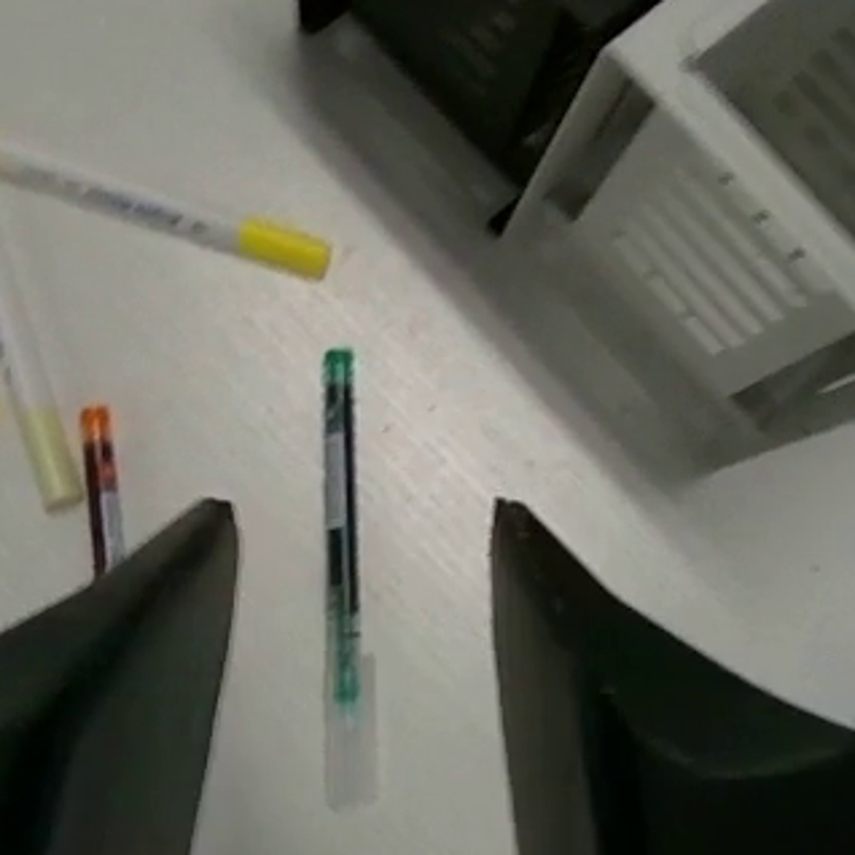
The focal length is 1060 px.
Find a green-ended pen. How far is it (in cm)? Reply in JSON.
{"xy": [348, 708], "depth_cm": 32.8}
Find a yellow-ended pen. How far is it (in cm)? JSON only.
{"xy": [264, 243], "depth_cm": 35.2}
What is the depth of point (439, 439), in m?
0.349
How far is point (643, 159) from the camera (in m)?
0.278
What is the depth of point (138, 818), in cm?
10.2
